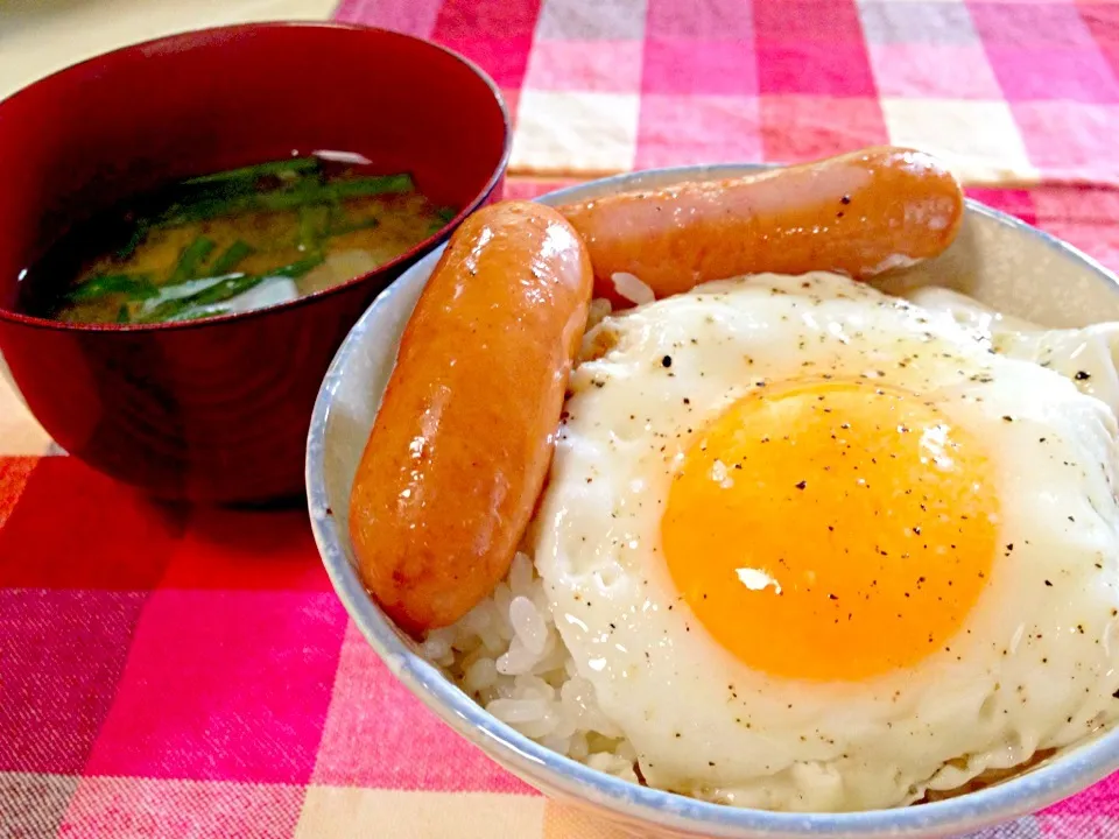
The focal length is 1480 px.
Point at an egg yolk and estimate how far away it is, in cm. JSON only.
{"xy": [831, 529], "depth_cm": 20.0}
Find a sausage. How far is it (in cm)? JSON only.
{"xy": [469, 415], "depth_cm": 20.3}
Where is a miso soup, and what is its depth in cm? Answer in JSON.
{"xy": [231, 244], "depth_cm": 27.9}
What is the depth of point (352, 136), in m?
0.301
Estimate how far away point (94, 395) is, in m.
0.230
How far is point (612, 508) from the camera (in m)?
0.211
